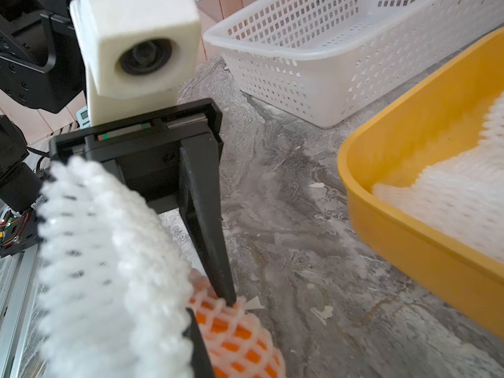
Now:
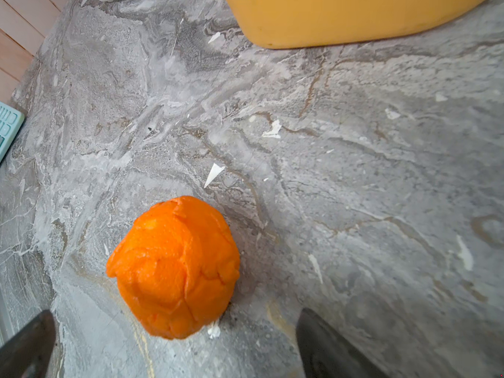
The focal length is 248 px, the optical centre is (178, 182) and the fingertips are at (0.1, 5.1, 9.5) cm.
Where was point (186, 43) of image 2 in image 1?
[291, 170]
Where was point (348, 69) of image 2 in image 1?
[422, 318]
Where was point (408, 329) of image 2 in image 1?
out of view
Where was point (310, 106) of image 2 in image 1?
[368, 321]
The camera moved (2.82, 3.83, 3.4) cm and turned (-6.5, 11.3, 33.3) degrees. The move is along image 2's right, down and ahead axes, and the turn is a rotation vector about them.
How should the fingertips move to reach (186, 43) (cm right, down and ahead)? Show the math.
In image 1: (291, 170)
Lens distortion: small, but non-square pixels can throw off triangulation
Depth by eye ≈ 25.5 cm
Right of the camera ≈ 0.9 cm
Down from the camera ≈ -13.4 cm
Offset = (right, down, depth) - fingertips = (0.9, -13.4, 25.5) - (0.1, 5.1, 9.5) = (0.8, -18.5, 16.0) cm
If I closed now, would that point be between the fingertips? no
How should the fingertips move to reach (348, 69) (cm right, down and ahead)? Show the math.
In image 1: (422, 318)
Lens distortion: small, but non-square pixels can throw off triangulation
Depth by eye ≈ 15.3 cm
Right of the camera ≈ 10.5 cm
Down from the camera ≈ -6.5 cm
Offset = (right, down, depth) - fingertips = (10.5, -6.5, 15.3) - (0.1, 5.1, 9.5) = (10.4, -11.6, 5.8) cm
If I closed now, would that point be between the fingertips? no
